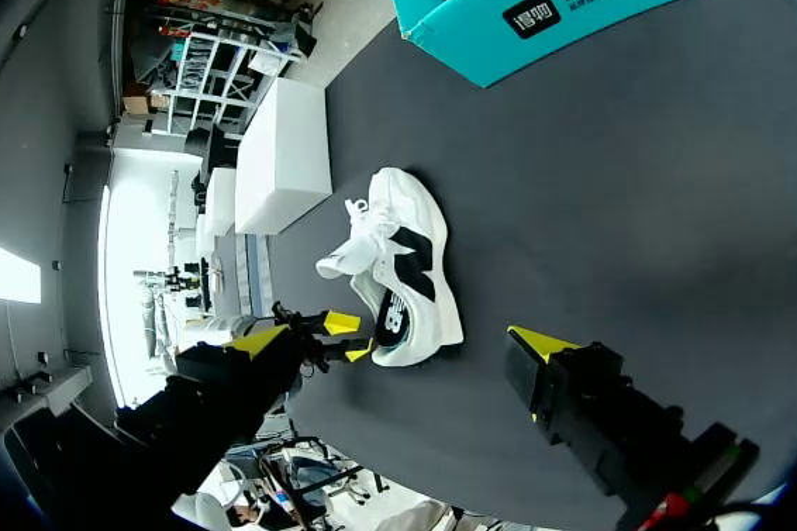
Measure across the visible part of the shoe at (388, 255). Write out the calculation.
Physical span ≈ 24.2 cm
Endpoints: (354, 201), (444, 344)
Span in the image = √((444 − 354)² + (344 − 201)²) = 169 px
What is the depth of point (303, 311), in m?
0.75
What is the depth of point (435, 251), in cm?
40.0
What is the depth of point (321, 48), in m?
2.61
